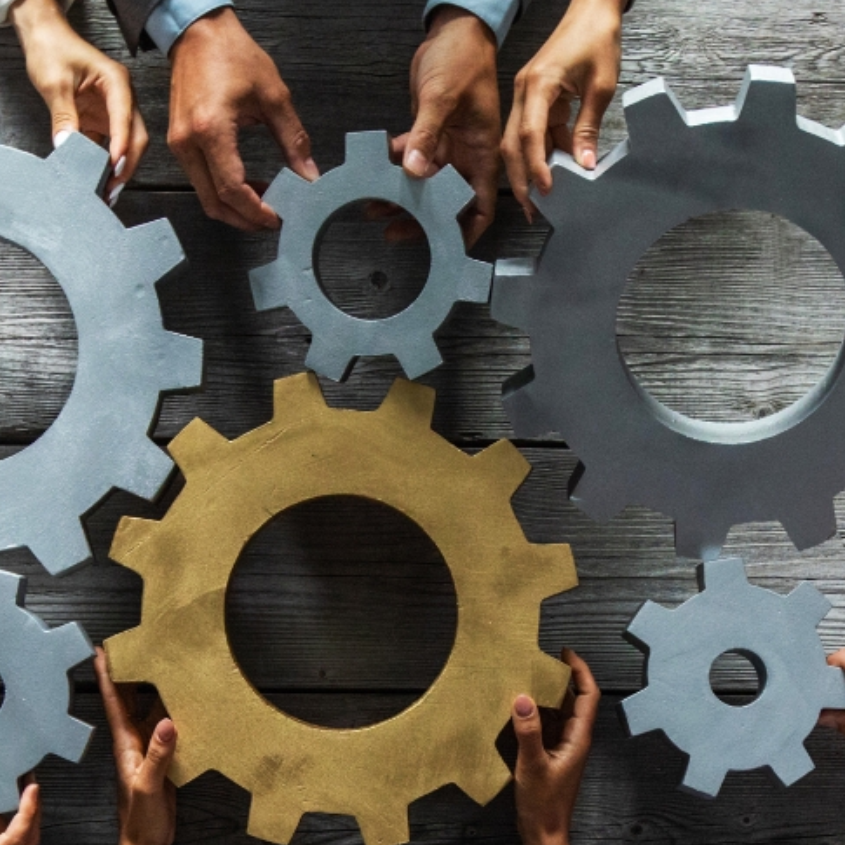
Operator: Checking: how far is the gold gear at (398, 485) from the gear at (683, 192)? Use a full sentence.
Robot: A straight line from the gold gear at (398, 485) to the gear at (683, 192) would be 30.5 centimeters long.
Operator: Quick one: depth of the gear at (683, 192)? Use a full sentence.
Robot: In this image, the depth of the gear at (683, 192) is roughly 95.8 centimeters.
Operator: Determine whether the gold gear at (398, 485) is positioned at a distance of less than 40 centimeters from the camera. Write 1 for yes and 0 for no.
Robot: 0
